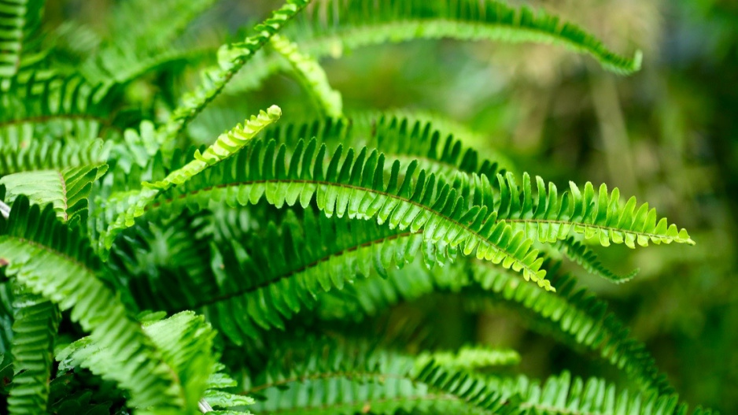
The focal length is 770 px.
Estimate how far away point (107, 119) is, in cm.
72.0
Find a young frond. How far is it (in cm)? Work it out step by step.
Location: (310, 76)
Endpoints: (276, 35), (341, 116)
Apparent span = √((341 - 276)² + (116 - 35)²) = 104 px
Actual span ≈ 9.0 cm
Distance from the camera = focal length × actual span / apparent span = 770 × 9.0 / 104 = 66.6 cm
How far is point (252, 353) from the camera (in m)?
0.653
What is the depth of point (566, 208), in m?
0.535
